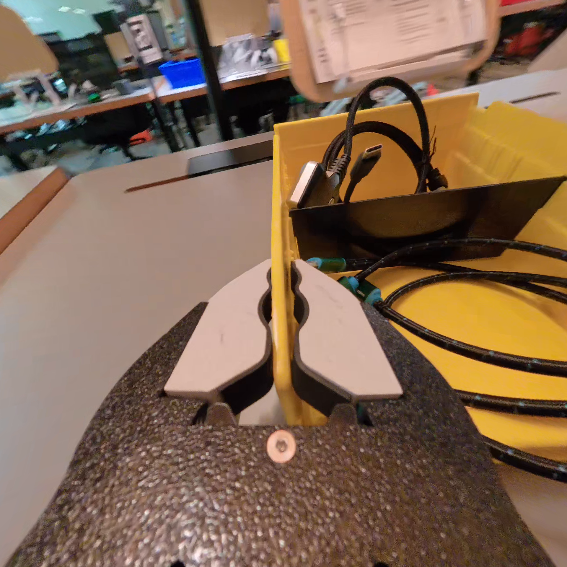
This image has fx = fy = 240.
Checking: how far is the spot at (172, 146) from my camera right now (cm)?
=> About 160 centimeters
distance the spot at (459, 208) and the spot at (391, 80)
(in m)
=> About 0.12 meters
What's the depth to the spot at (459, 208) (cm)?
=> About 18 centimeters
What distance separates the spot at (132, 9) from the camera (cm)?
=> About 106 centimeters
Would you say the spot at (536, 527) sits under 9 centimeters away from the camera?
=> No
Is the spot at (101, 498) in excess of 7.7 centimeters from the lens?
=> No
